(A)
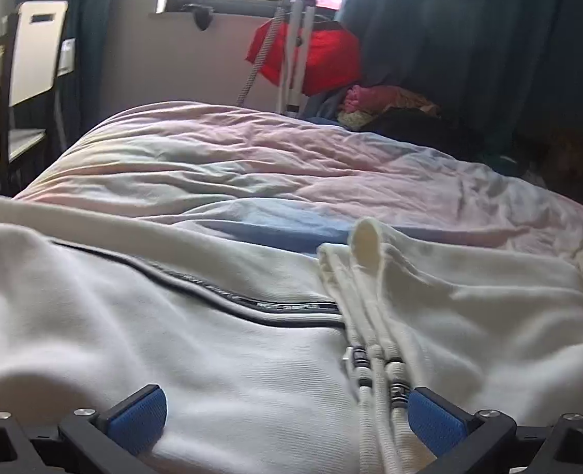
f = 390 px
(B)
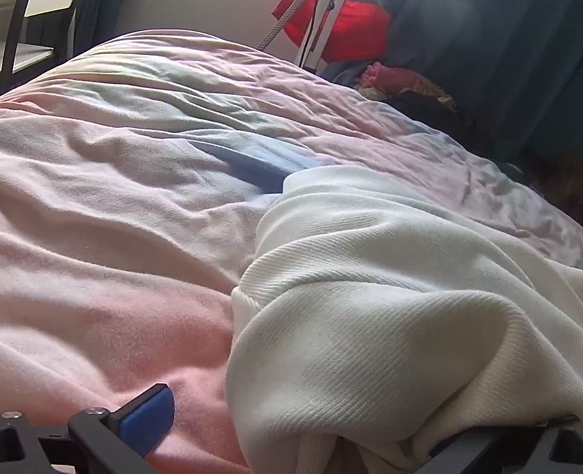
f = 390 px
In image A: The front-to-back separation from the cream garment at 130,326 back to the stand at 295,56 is 96.8 cm.
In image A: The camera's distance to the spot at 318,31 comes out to 127.8 cm.
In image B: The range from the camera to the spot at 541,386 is 7.9 cm.
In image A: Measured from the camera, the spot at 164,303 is 22.5 cm away.
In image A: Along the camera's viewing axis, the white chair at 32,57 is 100.0 cm out.
